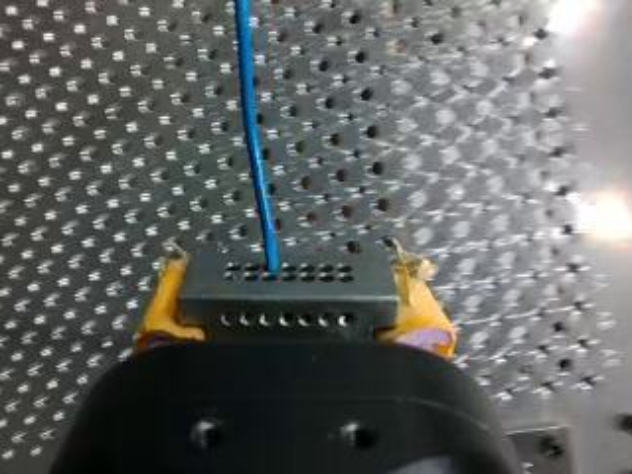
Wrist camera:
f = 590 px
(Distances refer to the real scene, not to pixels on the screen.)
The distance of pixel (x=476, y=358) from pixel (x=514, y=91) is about 14.1 centimetres.
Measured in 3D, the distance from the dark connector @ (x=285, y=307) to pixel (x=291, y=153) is 22.0 centimetres.
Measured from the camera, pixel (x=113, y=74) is 33.6 centimetres away.
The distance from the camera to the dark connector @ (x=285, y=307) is 11.5 centimetres.
